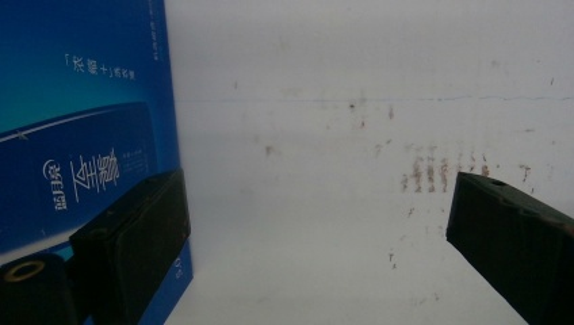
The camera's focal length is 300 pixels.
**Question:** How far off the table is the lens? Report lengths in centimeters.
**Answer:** 24.2

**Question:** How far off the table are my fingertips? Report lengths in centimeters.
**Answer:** 13.2

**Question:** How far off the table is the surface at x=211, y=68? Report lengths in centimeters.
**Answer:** 0.0

